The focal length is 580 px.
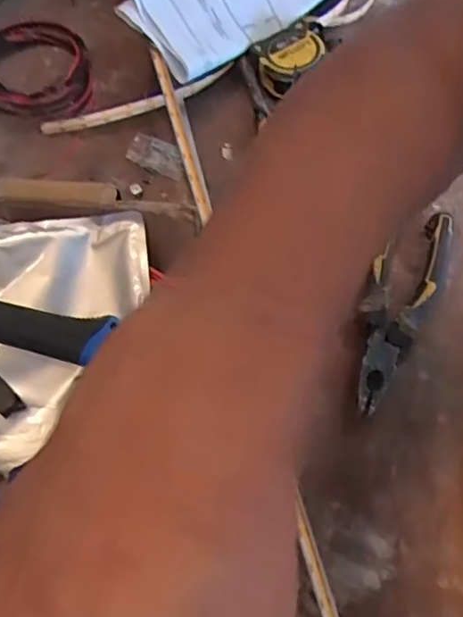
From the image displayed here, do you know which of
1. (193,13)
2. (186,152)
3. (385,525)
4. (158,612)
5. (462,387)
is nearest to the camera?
(158,612)

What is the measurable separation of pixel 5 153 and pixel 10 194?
129mm

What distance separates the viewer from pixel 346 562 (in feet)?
1.323

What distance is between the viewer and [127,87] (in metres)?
0.612

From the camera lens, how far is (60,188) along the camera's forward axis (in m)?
0.459

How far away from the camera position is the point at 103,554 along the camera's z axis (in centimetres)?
12.0

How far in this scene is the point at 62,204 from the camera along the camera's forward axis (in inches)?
18.19

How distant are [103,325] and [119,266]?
2.04 inches

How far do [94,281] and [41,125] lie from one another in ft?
0.729

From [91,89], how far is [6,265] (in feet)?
0.858

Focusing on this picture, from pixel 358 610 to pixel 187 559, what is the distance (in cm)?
32.4

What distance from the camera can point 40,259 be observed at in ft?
1.473

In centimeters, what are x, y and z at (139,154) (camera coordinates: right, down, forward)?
(-8.8, -14.7, 56.2)

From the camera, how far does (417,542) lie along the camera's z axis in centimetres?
40.8

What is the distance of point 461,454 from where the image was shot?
0.435 m

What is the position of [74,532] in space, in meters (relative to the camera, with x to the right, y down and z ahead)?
(-0.034, 0.049, 0.124)

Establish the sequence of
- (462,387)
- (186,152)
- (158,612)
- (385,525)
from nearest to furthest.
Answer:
(158,612) → (385,525) → (462,387) → (186,152)

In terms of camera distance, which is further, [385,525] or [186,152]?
[186,152]

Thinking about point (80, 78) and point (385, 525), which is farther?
point (80, 78)

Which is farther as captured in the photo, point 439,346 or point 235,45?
point 235,45

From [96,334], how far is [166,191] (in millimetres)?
180

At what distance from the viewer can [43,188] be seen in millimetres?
459

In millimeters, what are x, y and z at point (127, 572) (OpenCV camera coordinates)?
(-22, 55, 118)
